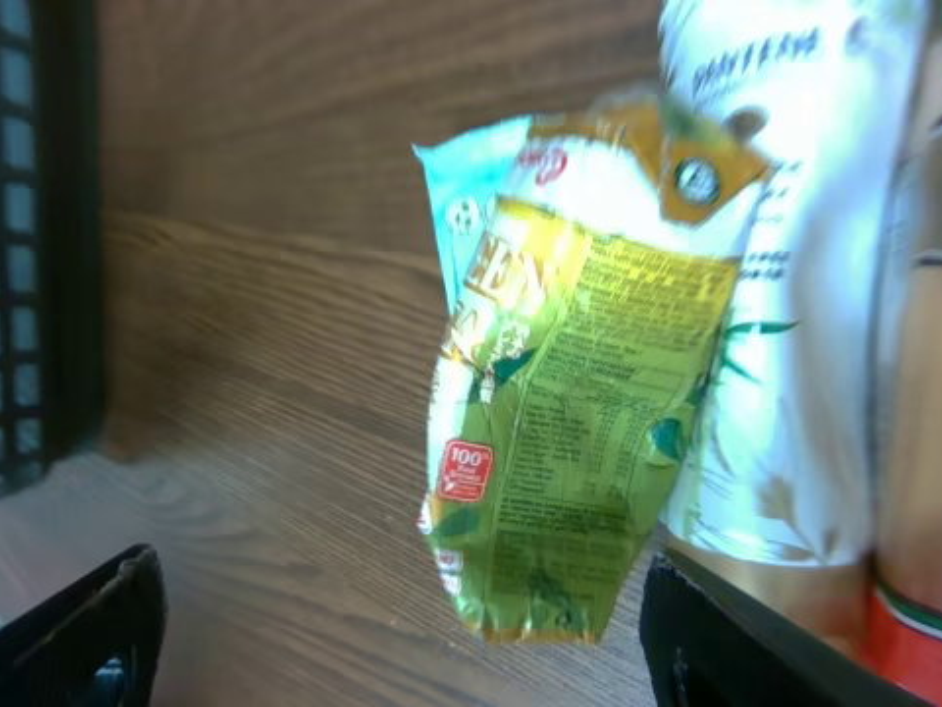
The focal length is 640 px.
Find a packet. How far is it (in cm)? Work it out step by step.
Location: (599, 281)
Edge pixels: (491, 638), (653, 98)
Size in pixels = √((653 − 491)² + (638 − 98)²) = 564 px
Physical size ≈ 12.9 cm
Depth = focal length × physical size / size in pixels = 640 × 12.9 / 564 = 14.6 cm
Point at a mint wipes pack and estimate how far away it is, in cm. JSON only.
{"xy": [470, 163], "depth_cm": 21.5}
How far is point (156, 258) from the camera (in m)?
0.381
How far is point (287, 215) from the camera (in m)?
0.306
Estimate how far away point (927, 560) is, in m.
0.135
